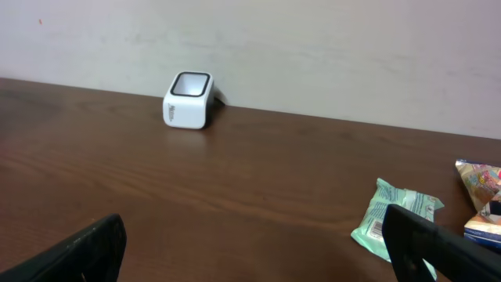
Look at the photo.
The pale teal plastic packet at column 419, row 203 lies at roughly 29 cm from the camera.
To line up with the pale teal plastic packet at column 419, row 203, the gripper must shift right.
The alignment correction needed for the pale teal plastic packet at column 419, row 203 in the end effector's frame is 20 cm to the right and 12 cm down.
